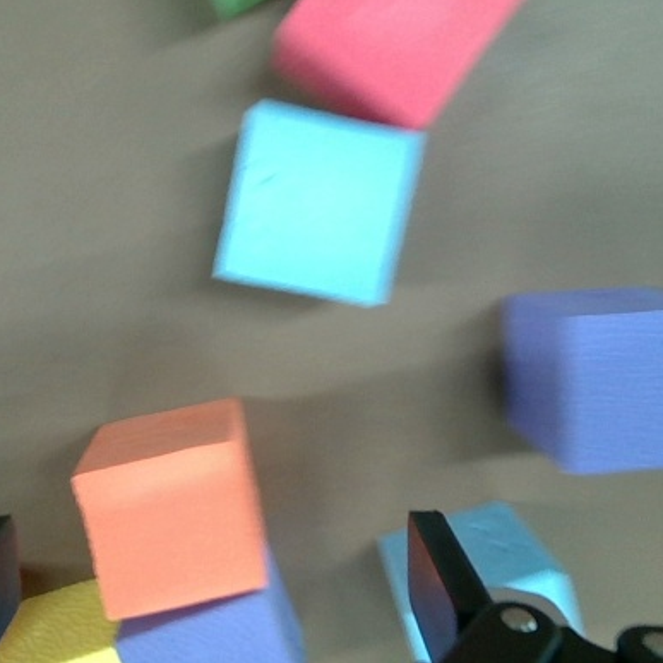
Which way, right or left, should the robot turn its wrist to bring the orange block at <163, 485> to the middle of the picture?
left
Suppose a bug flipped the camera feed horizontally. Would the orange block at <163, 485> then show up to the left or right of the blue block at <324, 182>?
right
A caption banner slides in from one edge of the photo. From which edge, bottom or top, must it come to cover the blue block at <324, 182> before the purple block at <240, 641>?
top
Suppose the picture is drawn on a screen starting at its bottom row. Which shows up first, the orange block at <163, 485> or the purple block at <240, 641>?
the purple block
